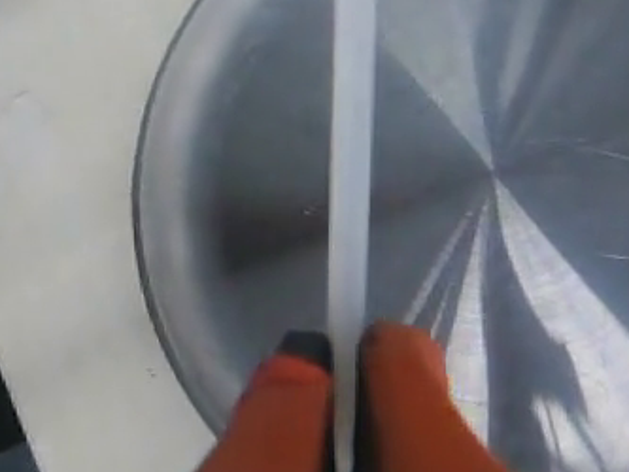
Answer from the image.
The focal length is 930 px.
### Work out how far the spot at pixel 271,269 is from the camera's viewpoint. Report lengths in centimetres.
About 34.2 cm

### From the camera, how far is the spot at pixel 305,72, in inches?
About 14.0 in

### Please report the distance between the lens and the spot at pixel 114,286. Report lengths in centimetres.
About 35.7 cm

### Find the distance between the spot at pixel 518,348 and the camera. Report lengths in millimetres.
About 319 mm

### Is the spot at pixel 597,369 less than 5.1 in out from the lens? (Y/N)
N

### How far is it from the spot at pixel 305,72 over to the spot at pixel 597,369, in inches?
About 6.0 in

